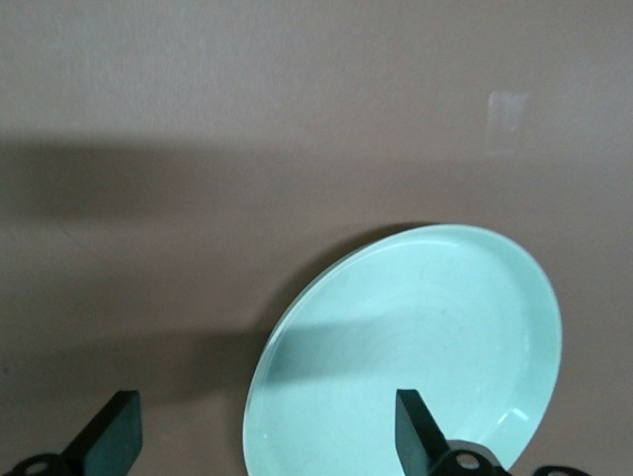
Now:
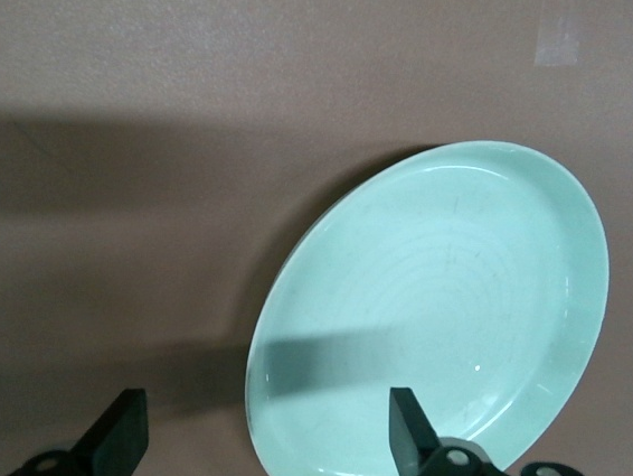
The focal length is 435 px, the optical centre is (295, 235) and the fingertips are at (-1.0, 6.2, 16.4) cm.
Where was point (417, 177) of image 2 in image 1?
[389, 251]
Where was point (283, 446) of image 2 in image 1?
out of view
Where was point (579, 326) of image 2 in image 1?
[540, 370]
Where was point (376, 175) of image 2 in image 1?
[352, 252]
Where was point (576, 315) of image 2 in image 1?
[536, 362]
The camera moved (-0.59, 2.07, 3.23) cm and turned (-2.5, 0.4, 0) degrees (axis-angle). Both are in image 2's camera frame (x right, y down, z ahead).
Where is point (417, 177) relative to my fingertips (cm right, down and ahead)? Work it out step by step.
Same point in image 1: (389, 251)
Lens distortion: small
Corrected for the turn = (389, 251) rotated by (2.5, -0.4, 0) degrees = (386, 232)
Shift in y = 232 - 177 = 55 px
Pixels from centre = 232 - 235 = -3 px
Depth = (focal length * move down - pixels from centre * move ahead) / shift = (435 * 2.07 - (-3) * 3.23) / 55 = (900.45 - (-9.69)) / 55 = 910.14 / 55 = 16.5 cm
Right of the camera = (x - centre x) * depth / focal length = (417 - 295) * 16.5 / 435 = 4.6 cm
Down from the camera = (y - centre y) * depth / focal length = (177 - 235) * 16.5 / 435 = -2.2 cm
From the fingertips = (right, down, depth) - fingertips = (4.6, -2.2, 16.5) - (-1.0, 6.2, 16.4) = (5.6, -8.4, 0.1) cm
Would closing now pinch that exact spot? no
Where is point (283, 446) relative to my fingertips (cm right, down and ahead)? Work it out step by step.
Same point in image 1: out of view, so can't triangulate
Estimated depth: about 18.5 cm
Right of the camera = (x - centre x) * depth / focal length = (283 - 295) * 18.5 / 435 = -0.5 cm
Down from the camera = (y - centre y) * depth / focal length = (446 - 235) * 18.5 / 435 = 9.0 cm
From the fingertips = (right, down, depth) - fingertips = (-0.5, 9.0, 18.5) - (-1.0, 6.2, 16.4) = (0.5, 2.8, 2.1) cm
Would closing now pinch that exact spot? no
